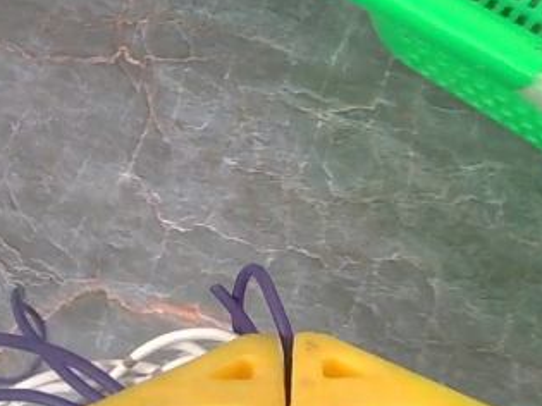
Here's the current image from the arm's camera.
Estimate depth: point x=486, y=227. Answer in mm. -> About 237 mm.
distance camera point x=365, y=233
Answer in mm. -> About 241 mm.
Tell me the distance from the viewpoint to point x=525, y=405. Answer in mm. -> About 220 mm.
